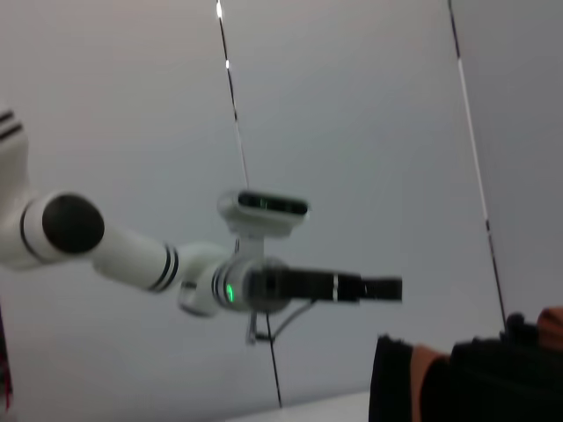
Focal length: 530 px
the surface at 424,309 camera depth ... 91.2 centimetres
dist the surface at 164,180 to the surface at 195,158 ... 6.2 centimetres
distance camera to the surface at 195,158 ... 87.5 centimetres
